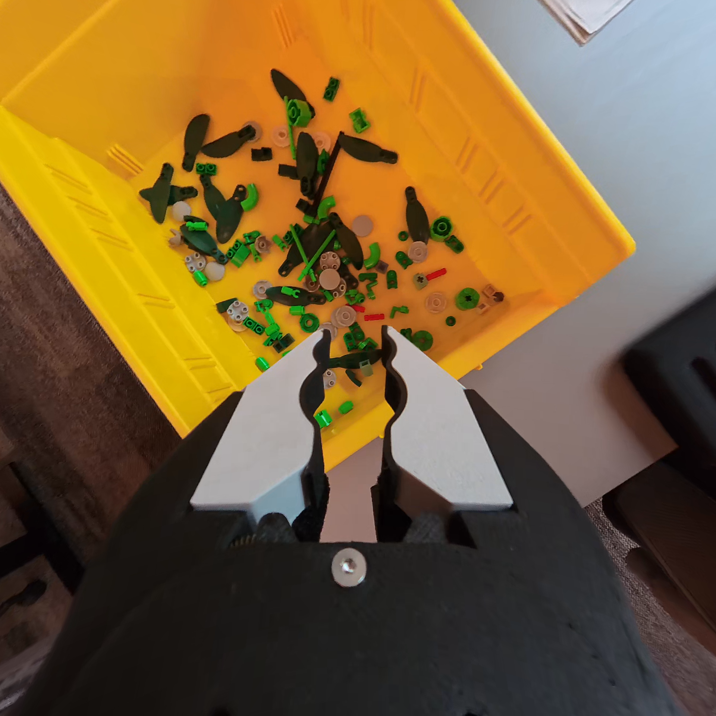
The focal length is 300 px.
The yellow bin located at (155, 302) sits 0.18 meters from the camera.
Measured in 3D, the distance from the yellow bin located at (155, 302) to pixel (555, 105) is 0.31 meters.
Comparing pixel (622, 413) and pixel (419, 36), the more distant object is pixel (622, 413).
